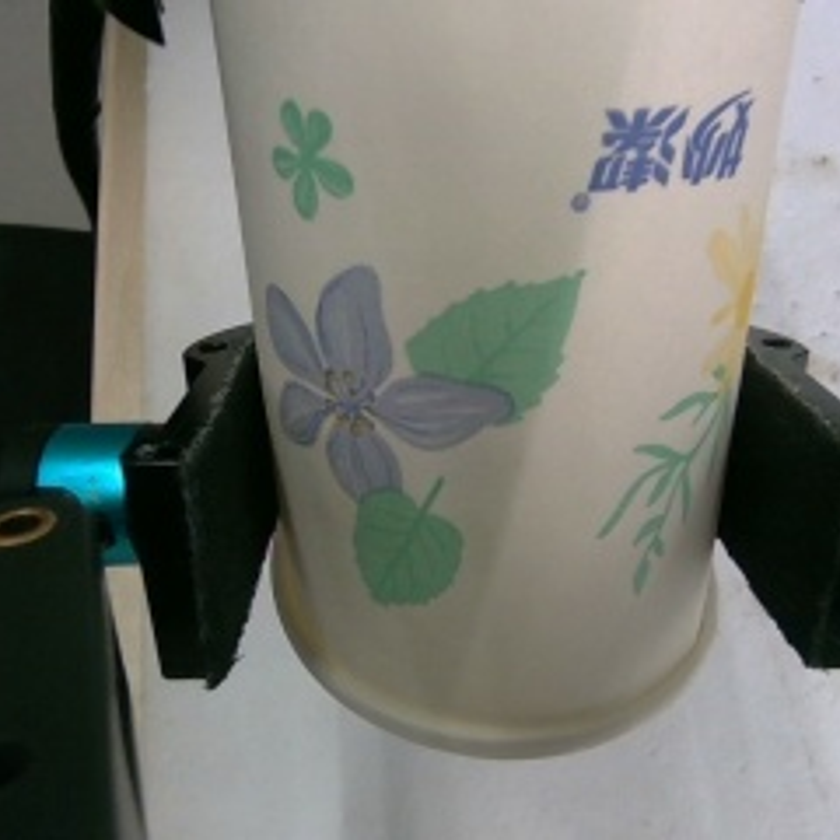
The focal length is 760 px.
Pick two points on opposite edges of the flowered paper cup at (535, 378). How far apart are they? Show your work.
Physical size ≈ 5.4 cm
Endpoints: (264, 378), (736, 378)
Size in pixels = 736 − 264 = 472 px
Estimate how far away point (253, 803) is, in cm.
15.6
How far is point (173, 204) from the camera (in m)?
0.22
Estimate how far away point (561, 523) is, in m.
0.08
